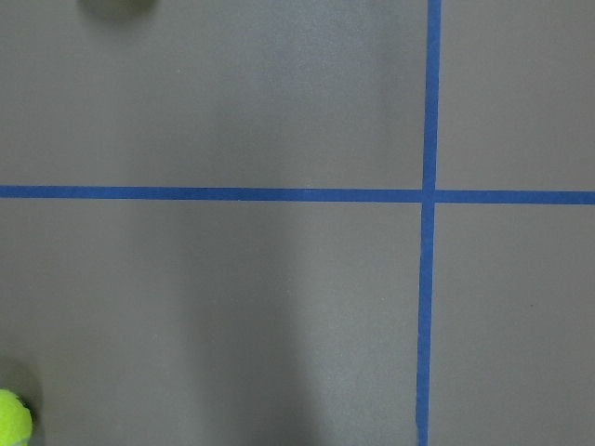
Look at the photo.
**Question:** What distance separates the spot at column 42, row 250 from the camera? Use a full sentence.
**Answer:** The spot at column 42, row 250 appears at a camera distance of 35.6 centimetres.

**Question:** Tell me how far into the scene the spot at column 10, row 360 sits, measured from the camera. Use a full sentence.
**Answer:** The camera is separated from the spot at column 10, row 360 by 36.2 centimetres.

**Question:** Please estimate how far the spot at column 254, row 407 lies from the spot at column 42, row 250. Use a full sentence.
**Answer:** Taking depth into account, the spot at column 254, row 407 and the spot at column 42, row 250 are 21.9 centimetres apart.

